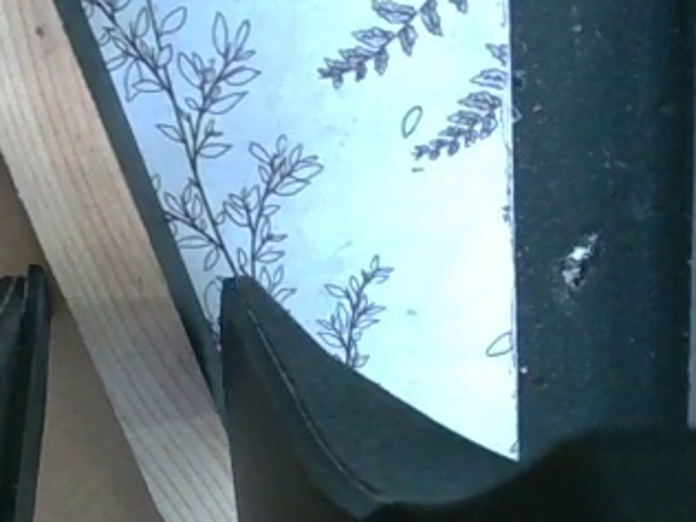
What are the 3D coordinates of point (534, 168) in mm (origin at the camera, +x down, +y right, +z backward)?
(-15, 29, -160)

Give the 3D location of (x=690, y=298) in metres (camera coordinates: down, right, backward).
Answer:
(0.006, 0.056, -0.174)

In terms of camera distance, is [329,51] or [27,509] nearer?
[27,509]

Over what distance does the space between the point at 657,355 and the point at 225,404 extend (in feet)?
0.24

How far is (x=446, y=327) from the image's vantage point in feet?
0.55

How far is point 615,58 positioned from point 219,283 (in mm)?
72

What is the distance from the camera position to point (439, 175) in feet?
0.52

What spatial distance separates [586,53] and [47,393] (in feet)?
0.33

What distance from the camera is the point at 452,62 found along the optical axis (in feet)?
0.49

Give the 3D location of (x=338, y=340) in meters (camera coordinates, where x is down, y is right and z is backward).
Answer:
(0.013, -0.002, -0.167)

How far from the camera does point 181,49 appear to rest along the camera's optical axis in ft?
0.47

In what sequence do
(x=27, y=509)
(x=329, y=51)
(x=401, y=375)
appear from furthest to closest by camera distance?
(x=401, y=375) > (x=329, y=51) > (x=27, y=509)

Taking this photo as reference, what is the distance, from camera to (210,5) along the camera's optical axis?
5.56 inches

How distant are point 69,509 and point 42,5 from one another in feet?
0.29

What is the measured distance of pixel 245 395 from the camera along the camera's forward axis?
11.9 cm

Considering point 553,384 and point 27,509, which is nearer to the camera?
point 27,509

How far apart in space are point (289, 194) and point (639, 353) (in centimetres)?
6.7

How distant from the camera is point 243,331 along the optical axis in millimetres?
121

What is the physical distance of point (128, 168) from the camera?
144 mm

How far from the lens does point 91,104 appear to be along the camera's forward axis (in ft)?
0.43

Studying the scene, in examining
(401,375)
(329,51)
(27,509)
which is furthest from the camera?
(401,375)

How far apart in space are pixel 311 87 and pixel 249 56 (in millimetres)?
11

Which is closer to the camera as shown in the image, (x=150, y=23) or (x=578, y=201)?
(x=150, y=23)
